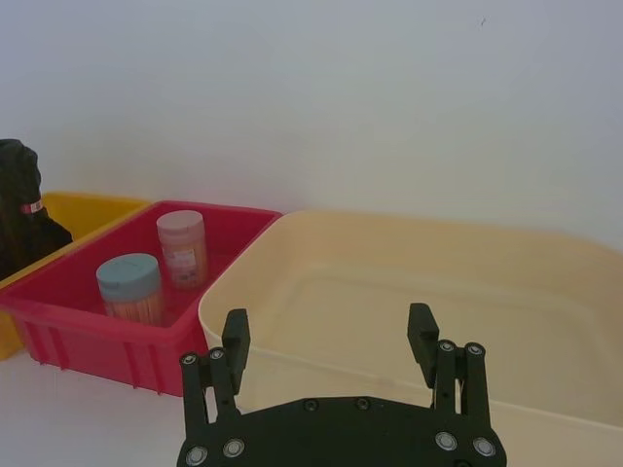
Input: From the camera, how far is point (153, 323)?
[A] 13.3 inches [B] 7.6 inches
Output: [A] 13.3 inches
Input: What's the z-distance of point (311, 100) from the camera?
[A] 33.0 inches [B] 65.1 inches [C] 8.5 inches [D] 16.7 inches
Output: [D] 16.7 inches
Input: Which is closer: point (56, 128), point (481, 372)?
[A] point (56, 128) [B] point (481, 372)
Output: [B] point (481, 372)
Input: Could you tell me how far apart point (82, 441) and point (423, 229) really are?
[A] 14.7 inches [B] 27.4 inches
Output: [A] 14.7 inches
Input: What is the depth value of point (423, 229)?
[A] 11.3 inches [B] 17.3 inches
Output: [B] 17.3 inches
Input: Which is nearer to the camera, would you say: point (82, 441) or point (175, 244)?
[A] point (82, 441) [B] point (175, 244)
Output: [A] point (82, 441)
